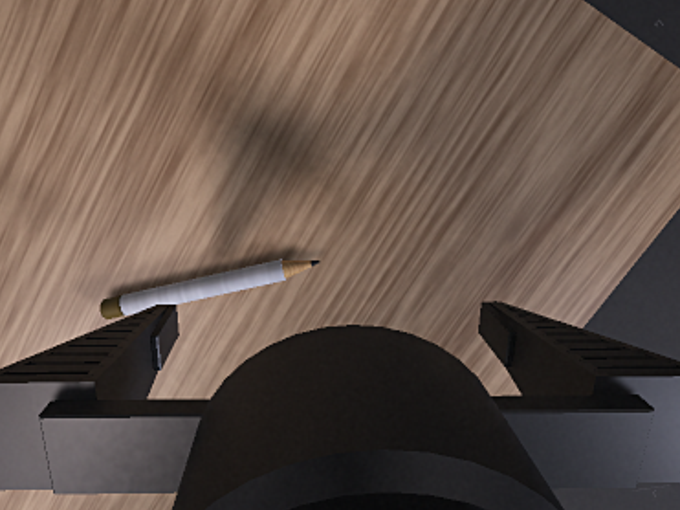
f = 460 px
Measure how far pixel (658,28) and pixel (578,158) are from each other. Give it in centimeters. 5.3 cm
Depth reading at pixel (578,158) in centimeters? 18.8 cm
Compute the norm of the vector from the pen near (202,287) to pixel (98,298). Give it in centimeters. 4.8 cm
